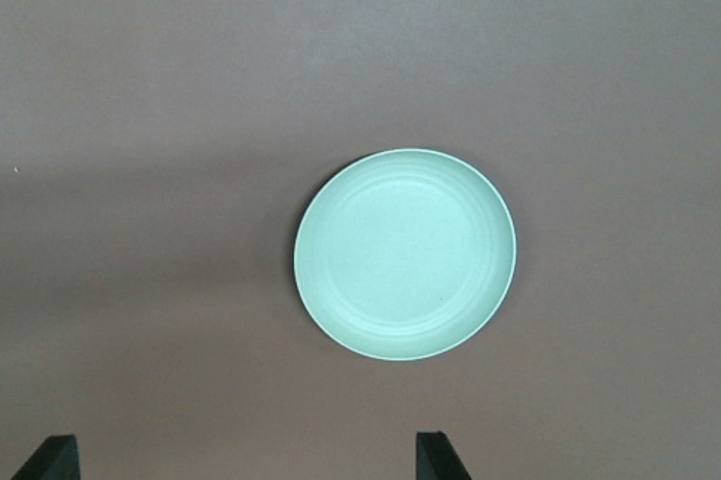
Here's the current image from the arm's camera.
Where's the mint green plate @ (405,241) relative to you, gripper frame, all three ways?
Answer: Go 13.8 cm right, 0.4 cm up and 42.8 cm forward.
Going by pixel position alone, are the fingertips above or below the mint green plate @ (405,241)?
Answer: The fingertips appear below the mint green plate @ (405,241) in the picture.
